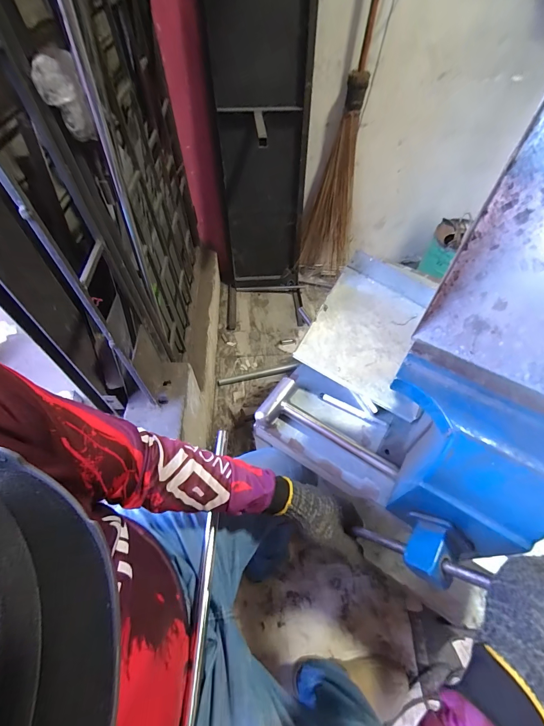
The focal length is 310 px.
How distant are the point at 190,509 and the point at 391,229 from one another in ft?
4.739

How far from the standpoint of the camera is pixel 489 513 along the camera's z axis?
31.5cm

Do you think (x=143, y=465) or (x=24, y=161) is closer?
(x=143, y=465)

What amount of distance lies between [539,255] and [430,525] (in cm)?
31.0

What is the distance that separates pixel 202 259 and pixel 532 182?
48.04 inches

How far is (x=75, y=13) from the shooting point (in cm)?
38.7

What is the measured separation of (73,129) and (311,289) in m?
1.148

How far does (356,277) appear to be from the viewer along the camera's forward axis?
71.5 cm

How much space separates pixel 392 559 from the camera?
2.506 feet

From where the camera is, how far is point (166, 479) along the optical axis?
0.396 meters

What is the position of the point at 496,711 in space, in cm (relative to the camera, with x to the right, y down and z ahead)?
(16.7, 25.8, 23.2)

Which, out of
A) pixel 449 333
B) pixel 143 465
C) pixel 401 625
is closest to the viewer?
pixel 449 333

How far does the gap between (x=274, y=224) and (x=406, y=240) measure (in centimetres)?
63.8

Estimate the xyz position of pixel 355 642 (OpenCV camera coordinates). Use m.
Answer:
(0.208, 0.691, 0.776)

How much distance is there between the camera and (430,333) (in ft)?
1.133

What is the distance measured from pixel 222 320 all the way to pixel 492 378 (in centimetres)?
121.7

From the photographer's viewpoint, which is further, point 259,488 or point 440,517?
point 259,488

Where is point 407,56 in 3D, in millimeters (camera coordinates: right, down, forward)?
(410, -929, 949)

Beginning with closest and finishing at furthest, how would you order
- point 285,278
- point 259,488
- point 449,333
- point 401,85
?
point 449,333, point 259,488, point 401,85, point 285,278

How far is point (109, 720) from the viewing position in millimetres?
107

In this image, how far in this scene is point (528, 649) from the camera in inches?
9.53

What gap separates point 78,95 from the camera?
41.7 cm

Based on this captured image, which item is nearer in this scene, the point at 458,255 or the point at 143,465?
the point at 458,255
